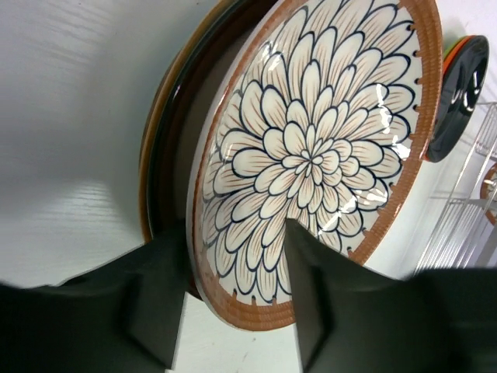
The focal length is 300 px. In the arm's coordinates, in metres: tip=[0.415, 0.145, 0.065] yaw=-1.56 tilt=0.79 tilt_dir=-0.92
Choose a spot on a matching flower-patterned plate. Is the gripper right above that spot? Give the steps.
Matching flower-patterned plate: at (316, 132)
Where the gripper would land: (229, 217)
Gap right in the picture ≈ 0.066 m
Gap up in the picture ≈ 0.031 m
Picture right, in the arm's axes = (cos(yaw), sin(yaw)) = (cos(-1.56), sin(-1.56)) = (0.011, -1.000)
Picture up, in the arm's axes = (-sin(yaw), cos(yaw)) = (1.000, 0.011)
Move = gap right * picture right + gap up * picture up = 0.066 * (0.011, -1.000) + 0.031 * (1.000, 0.011) = (0.032, -0.066) m
Goal = tip + move = (0.415, 0.145) + (0.032, -0.066) = (0.447, 0.079) m
Length of the move = sqrt(0.032^2 + (-0.066)^2) = 0.073 m
Lined up (within 0.02 m)? 0.073 >= 0.02, so no
